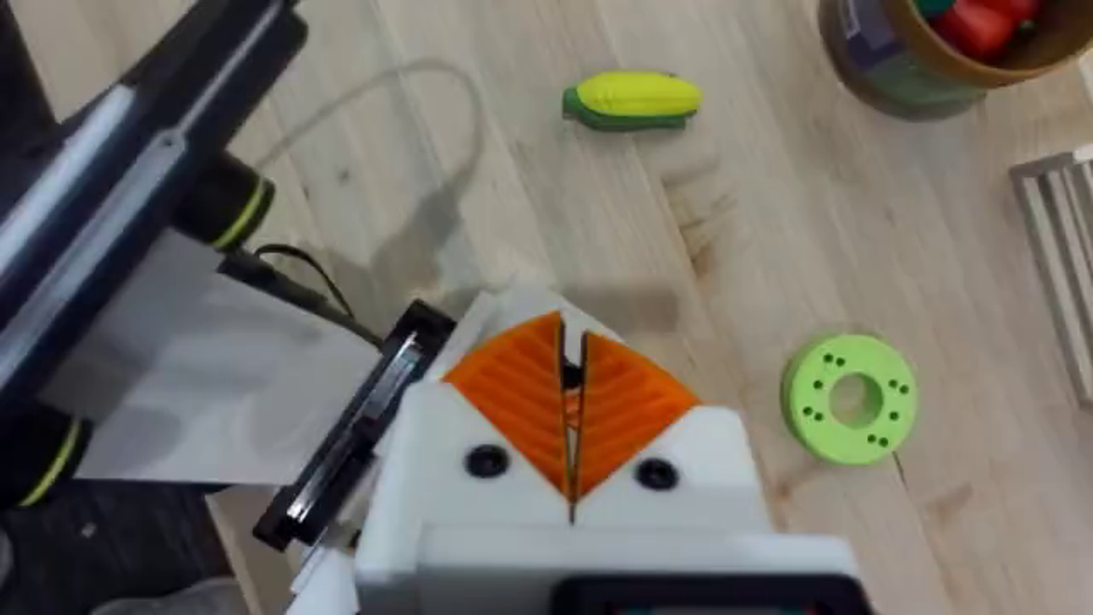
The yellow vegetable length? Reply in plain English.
It's about 9.2 centimetres long.

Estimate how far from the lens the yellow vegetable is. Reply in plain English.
I'd estimate 39.6 centimetres.

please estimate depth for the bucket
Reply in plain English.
36.6 centimetres or so.

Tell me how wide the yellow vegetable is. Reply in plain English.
3.7 centimetres

